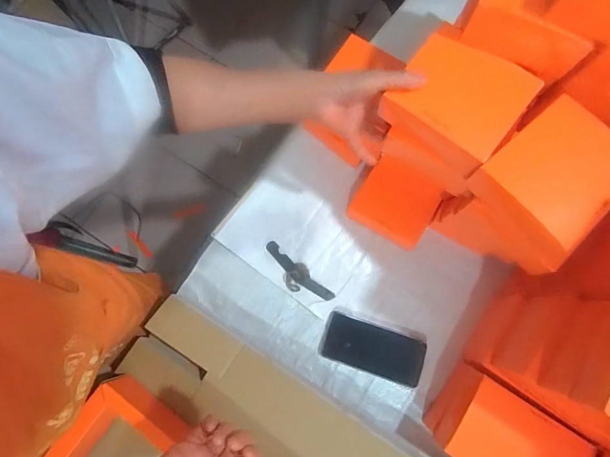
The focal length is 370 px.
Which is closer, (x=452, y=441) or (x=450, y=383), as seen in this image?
(x=452, y=441)

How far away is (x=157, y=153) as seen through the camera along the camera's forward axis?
135.0 cm

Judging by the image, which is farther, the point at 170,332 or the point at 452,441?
the point at 170,332

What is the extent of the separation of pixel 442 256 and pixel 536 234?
26.5 centimetres

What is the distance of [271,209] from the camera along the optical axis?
65.9 cm

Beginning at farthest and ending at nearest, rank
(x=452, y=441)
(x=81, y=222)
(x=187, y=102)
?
(x=81, y=222) > (x=452, y=441) > (x=187, y=102)

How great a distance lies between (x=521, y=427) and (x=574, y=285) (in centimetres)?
20.3

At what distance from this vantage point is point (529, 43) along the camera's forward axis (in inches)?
14.27

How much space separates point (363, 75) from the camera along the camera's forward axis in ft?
1.196

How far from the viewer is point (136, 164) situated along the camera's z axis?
135.1 cm

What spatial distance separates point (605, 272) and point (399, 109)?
0.993 ft

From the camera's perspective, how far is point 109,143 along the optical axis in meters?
0.290

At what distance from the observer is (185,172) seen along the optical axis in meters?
1.370

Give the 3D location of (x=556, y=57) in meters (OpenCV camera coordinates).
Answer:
(0.252, -0.172, 0.362)

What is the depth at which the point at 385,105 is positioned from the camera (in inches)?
15.52

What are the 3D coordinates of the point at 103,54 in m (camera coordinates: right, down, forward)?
(-0.151, -0.131, 0.277)

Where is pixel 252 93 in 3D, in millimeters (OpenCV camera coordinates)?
(-51, -133, 359)

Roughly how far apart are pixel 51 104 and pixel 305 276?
18.42 inches

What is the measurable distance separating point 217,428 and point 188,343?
0.240 m

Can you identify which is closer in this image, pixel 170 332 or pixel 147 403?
pixel 147 403

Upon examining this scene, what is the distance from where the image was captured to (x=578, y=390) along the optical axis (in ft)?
1.168

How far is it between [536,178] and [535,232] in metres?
0.095

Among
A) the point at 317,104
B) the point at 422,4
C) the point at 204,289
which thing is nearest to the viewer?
the point at 317,104
